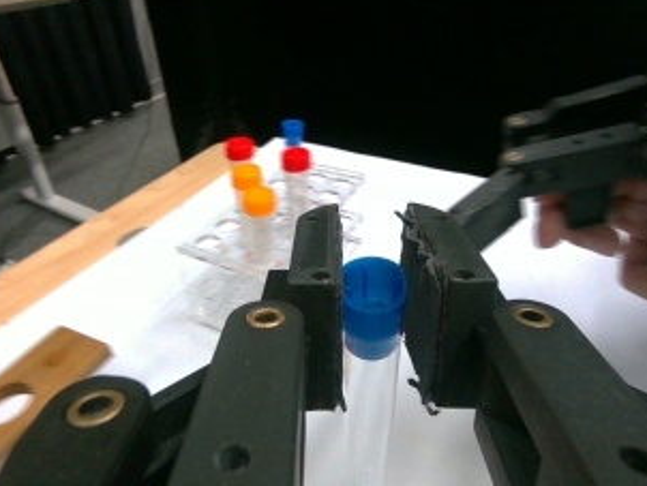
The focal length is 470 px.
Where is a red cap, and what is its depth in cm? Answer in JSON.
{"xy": [298, 159], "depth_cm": 31.5}
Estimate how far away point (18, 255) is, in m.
1.480
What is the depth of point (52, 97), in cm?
209.3
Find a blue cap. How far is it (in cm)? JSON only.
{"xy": [373, 275], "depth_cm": 9.4}
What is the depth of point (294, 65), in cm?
125.6
